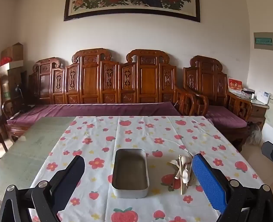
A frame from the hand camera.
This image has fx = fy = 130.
The estimated depth of the strawberry-print tablecloth @ (x=138, y=213) from the camera is 12.5 inches.
From where the picture was taken, the empty metal tin @ (x=130, y=172) is about 19.1 inches away.
The z-distance from the camera to the point at (x=58, y=122) is 33.7 inches.
The Euclidean distance from the empty metal tin @ (x=130, y=172) to the strawberry-print tablecloth @ (x=138, y=213) measures 7.3 inches.
In camera coordinates, the point at (x=86, y=131) has a depth of 29.8 inches.
From where the picture was taken, the point at (x=61, y=49) is about 57.3 inches away.
